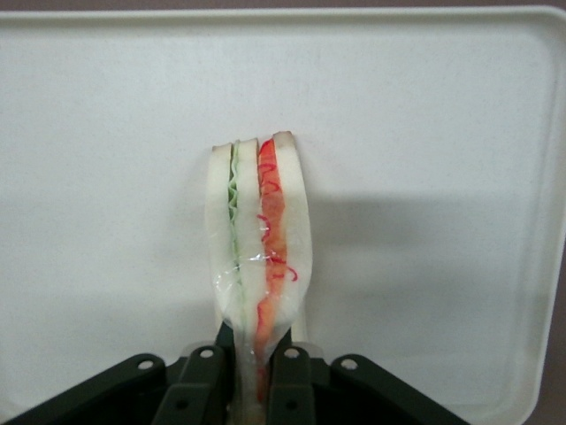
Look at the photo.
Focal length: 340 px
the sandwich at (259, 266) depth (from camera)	142 millimetres
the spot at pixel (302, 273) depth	141 millimetres
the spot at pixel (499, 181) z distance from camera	204 millimetres
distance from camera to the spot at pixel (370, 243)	213 millimetres
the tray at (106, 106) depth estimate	196 millimetres
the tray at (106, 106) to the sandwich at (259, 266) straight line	136 millimetres
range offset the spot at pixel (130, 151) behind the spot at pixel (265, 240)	53 millimetres
